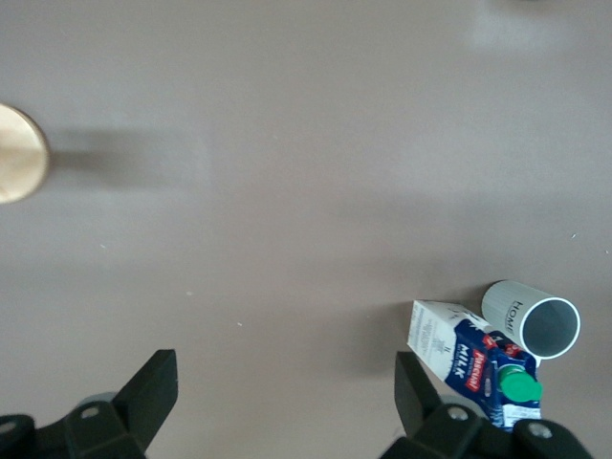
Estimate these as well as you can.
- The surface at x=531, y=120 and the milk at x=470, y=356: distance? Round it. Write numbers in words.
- thirty-five centimetres
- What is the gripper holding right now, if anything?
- The gripper isn't holding anything; its jaws are apart with nothing gripped between them.
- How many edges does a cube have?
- Twelve edges
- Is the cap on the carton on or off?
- The green cap is on the carton.
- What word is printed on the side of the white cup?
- Home
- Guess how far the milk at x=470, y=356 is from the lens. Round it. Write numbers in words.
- forty-one centimetres
